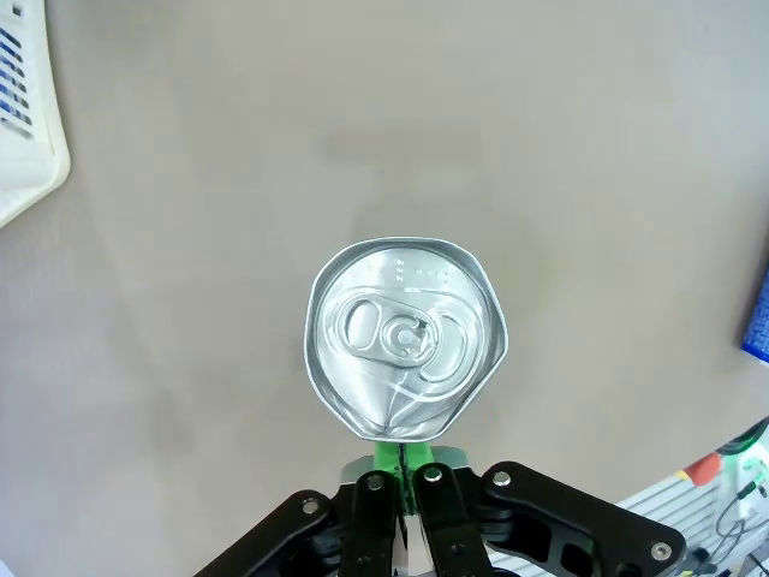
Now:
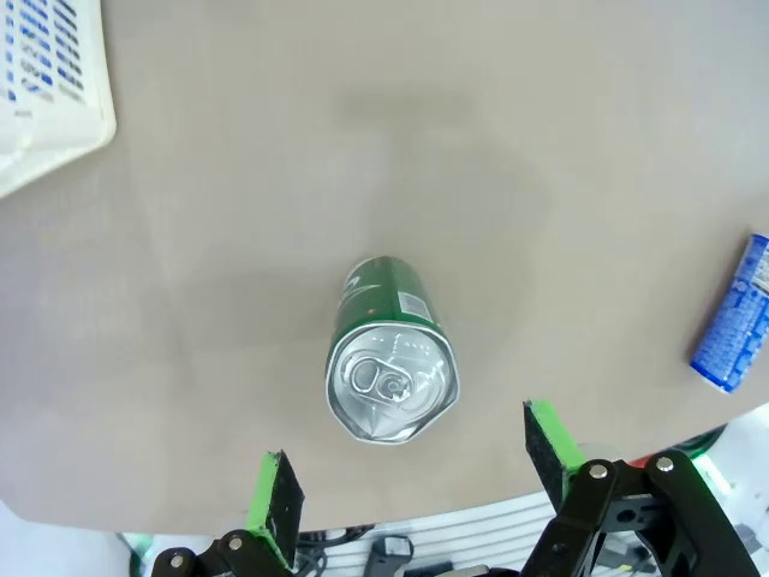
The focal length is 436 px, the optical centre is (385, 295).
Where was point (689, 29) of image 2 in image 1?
out of view
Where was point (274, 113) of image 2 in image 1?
[239, 124]
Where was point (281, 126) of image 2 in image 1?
[249, 138]
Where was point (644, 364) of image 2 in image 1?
[694, 357]
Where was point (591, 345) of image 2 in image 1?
[636, 344]
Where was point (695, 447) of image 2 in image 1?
[747, 437]
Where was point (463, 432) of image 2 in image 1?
hidden
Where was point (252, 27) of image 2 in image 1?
[207, 34]
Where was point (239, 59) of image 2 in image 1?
[196, 71]
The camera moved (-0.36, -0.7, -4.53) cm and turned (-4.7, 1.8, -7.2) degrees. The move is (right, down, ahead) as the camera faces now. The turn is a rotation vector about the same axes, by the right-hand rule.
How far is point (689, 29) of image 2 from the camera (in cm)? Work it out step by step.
Match in image 1: out of view, so can't triangulate
Estimated depth ~ 23.2 cm
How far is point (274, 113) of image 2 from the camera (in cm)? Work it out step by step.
Match in image 1: (239, 124)
Lens distortion: too large to triangulate
Estimated depth ~ 25.6 cm
